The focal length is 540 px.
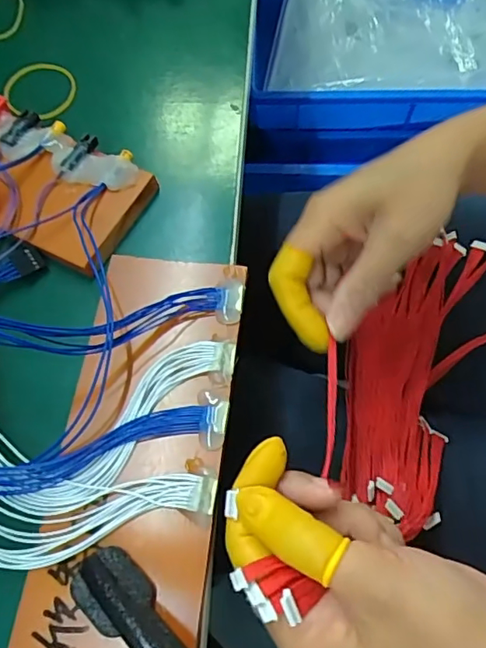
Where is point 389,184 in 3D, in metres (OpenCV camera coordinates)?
(0.081, -0.077, 0.292)

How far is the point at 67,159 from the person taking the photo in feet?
1.014

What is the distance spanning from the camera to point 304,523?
21.6 cm

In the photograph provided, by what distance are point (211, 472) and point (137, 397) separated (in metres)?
0.050

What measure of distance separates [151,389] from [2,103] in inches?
8.26

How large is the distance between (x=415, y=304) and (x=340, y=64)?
1.524 feet

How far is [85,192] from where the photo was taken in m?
0.311

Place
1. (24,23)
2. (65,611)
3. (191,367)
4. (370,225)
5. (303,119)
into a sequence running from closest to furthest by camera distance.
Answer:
(65,611)
(191,367)
(370,225)
(24,23)
(303,119)

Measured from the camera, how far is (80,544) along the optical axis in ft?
0.750

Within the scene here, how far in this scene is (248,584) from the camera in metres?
0.213

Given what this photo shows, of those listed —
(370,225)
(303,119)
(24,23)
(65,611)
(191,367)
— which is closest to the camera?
(65,611)

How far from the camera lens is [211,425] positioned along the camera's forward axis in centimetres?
24.5

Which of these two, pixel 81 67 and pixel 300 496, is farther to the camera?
pixel 81 67

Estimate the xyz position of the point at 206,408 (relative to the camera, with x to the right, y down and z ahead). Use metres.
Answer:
(-0.017, 0.039, 0.249)

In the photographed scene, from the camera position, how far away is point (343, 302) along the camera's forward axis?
301mm

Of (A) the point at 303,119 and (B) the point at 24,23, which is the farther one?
(A) the point at 303,119

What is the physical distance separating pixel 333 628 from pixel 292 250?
186mm

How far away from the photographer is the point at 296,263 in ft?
0.995

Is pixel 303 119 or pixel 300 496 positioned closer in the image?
pixel 300 496

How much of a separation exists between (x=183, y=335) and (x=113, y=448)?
66 mm

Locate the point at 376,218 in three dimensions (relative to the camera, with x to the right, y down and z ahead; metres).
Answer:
(0.074, -0.058, 0.293)

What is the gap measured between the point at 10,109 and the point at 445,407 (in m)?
0.385

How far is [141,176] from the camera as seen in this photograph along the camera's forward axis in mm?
309
